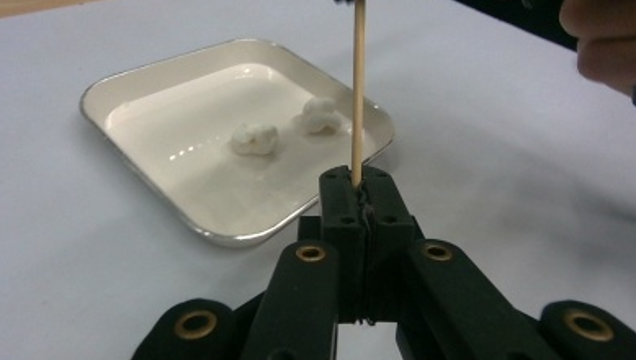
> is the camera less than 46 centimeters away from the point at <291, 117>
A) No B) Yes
B) Yes
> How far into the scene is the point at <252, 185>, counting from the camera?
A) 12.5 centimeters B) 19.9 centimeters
B) 19.9 centimeters
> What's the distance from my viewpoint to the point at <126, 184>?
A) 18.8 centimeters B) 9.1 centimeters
A) 18.8 centimeters
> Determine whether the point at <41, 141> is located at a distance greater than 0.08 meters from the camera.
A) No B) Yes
B) Yes
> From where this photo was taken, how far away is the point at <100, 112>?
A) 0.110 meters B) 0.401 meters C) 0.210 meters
C) 0.210 meters
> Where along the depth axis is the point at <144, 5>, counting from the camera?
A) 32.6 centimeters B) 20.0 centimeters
A) 32.6 centimeters
